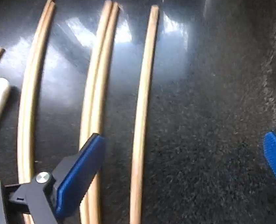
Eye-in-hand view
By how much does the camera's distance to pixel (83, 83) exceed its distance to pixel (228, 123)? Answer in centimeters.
2.7 centimetres

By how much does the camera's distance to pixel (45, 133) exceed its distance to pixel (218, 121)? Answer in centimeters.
2.2 centimetres

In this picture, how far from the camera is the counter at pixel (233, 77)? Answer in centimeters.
13.6 centimetres

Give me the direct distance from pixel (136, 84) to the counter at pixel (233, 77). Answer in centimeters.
7.3 centimetres

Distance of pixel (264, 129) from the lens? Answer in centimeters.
12.4 centimetres

